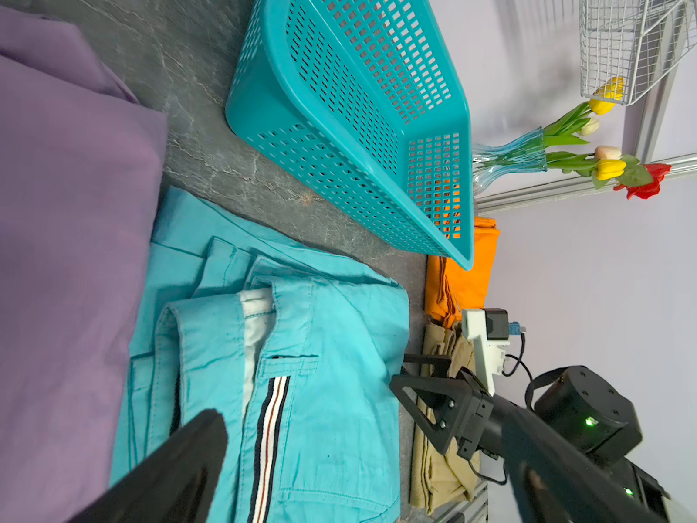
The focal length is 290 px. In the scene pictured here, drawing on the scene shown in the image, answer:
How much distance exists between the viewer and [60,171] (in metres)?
0.133

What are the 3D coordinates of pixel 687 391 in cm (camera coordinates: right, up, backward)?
(68.5, -24.4, -57.3)

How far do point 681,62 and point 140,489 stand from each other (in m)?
0.770

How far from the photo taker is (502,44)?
0.509m

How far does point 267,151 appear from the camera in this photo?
241mm

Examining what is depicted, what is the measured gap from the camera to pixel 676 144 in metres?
0.576

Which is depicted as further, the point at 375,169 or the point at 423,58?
the point at 423,58

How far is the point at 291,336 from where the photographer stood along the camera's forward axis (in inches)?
9.09

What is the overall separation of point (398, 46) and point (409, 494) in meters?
0.584

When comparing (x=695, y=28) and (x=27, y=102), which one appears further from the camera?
(x=695, y=28)

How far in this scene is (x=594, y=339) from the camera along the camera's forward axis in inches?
26.89

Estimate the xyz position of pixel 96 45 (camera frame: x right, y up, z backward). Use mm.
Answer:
(-144, 116, -169)

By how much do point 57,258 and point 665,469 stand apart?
95.3cm

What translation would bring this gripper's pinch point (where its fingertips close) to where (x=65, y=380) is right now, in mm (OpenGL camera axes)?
(-124, 2, -34)

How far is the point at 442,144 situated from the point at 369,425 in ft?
1.258

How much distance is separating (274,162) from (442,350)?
1.255 ft

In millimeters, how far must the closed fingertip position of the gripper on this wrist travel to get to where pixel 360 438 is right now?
228

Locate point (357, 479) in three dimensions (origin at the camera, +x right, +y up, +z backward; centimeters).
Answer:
(0.9, -19.3, -27.9)

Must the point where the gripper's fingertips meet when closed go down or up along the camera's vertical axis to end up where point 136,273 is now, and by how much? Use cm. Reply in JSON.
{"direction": "up", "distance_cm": 4.4}

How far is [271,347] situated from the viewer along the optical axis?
0.714 feet

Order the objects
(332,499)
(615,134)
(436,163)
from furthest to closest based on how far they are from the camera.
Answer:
(615,134), (436,163), (332,499)

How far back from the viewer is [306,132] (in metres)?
0.198

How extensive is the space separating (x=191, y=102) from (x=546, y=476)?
0.265 meters

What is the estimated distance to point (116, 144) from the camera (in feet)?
0.485

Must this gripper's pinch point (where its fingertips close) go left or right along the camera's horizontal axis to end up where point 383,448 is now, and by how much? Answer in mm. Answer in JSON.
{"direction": "right", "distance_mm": 35}

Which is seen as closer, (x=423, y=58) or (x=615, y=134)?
(x=423, y=58)

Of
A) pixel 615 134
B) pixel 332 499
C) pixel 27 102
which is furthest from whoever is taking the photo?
pixel 615 134
